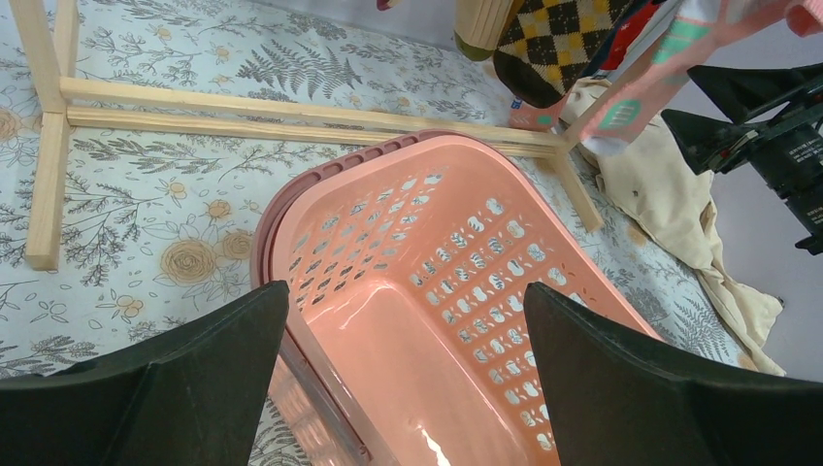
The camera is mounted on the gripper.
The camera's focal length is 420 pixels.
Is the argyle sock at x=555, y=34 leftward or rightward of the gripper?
Looks like right.

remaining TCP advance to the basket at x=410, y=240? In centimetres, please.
About 13.9 cm, forward only.

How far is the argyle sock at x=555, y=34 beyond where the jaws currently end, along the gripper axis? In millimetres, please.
About 279 mm.

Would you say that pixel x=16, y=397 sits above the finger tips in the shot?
No.

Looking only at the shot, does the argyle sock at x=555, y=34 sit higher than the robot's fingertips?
Yes.

